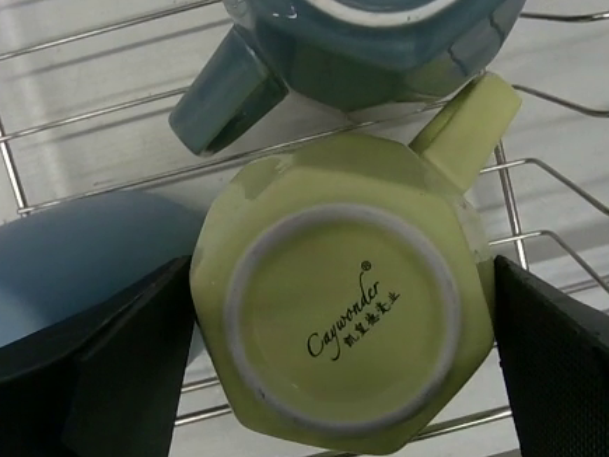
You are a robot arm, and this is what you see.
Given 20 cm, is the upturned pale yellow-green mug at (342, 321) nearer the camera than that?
Yes
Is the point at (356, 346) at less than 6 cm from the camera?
No
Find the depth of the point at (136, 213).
19.0 cm
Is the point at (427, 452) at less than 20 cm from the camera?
No
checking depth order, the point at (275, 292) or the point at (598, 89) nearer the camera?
The point at (275, 292)
